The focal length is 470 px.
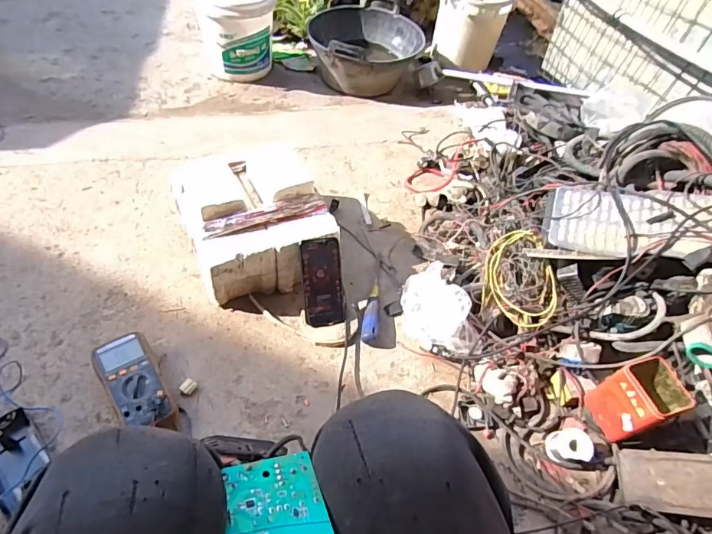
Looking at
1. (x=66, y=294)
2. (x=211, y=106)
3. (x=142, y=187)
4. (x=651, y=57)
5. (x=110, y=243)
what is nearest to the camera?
(x=66, y=294)

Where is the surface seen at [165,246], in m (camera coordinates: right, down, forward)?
(-0.420, -0.044, 1.012)

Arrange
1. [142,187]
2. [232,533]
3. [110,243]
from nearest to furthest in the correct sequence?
[232,533] → [110,243] → [142,187]

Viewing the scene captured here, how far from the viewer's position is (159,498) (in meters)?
0.237

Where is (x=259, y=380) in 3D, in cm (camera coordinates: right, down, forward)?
(-17.2, 20.2, 81.7)

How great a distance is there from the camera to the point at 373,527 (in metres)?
0.283

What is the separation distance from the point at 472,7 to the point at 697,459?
139.5 cm

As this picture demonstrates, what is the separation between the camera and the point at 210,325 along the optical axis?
882 mm

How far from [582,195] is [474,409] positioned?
0.452 m

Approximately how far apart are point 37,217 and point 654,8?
1549 mm

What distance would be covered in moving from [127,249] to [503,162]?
93.7cm

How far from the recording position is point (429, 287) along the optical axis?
3.031ft

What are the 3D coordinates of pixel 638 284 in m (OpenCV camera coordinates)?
(0.521, 0.033, 0.912)

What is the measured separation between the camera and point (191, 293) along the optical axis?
0.928 meters

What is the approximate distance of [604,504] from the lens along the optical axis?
747 millimetres

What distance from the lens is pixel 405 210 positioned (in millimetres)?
1176

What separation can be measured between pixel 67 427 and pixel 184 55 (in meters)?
1.385

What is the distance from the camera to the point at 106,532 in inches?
8.64

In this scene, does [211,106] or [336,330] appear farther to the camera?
[211,106]

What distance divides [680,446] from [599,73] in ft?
3.541

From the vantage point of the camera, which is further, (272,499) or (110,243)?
(110,243)

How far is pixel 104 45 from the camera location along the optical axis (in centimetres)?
166.6

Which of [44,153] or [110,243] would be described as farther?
[44,153]
